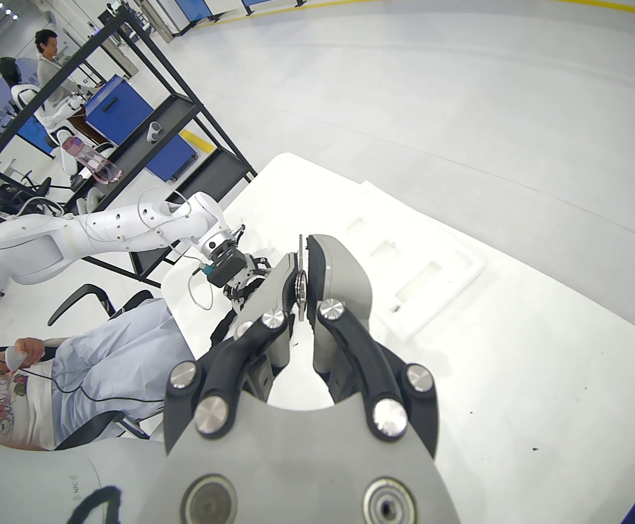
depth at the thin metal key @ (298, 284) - 0.115 meters
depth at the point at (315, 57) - 2.206 meters
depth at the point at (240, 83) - 2.561 meters
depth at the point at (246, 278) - 0.487 meters
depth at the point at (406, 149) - 1.362 meters
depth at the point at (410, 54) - 1.725 meters
